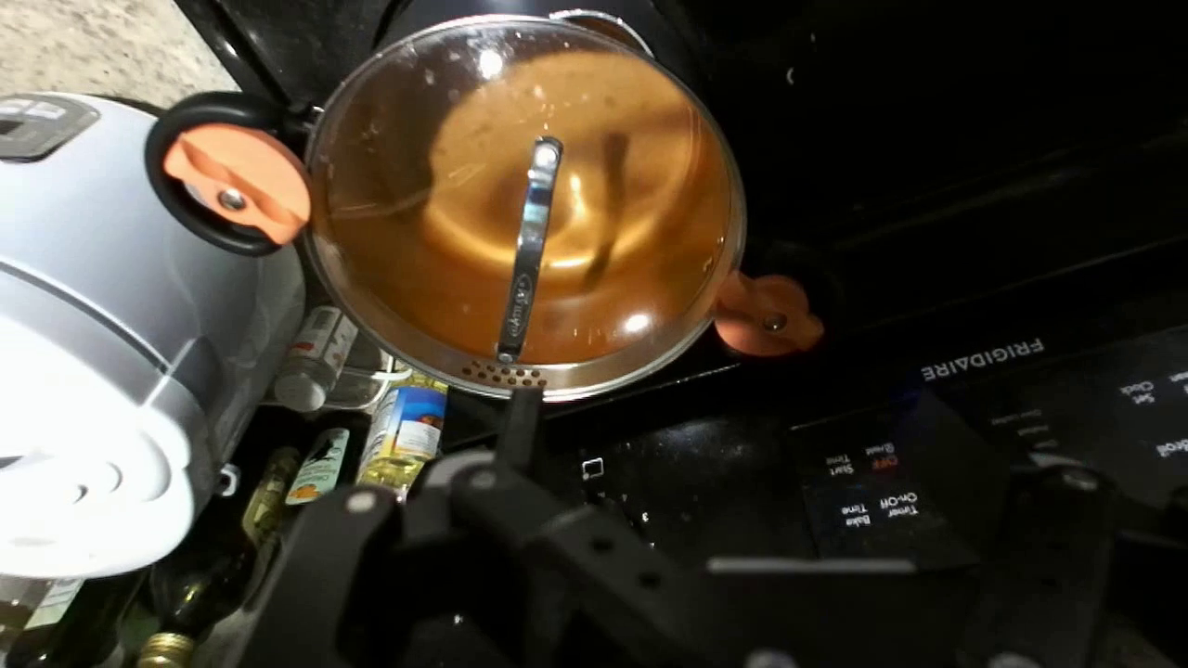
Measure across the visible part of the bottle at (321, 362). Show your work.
Actual size ≈ 4.4 cm
Opposite edges: (290, 347), (341, 372)
Apparent size = √((341 − 290)² + (372 − 347)²) = 57 px
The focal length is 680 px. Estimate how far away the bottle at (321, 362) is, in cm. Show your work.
Depth = focal length × actual size ÷ apparent size = 680 × 4.4 ÷ 57 = 52.5 cm
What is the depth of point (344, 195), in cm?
33.9
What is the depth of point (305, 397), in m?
0.549
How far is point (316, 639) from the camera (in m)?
0.081
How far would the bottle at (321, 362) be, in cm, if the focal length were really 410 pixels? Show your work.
Depth = focal length × actual size ÷ apparent size = 410 × 4.4 ÷ 57 = 31.6 cm
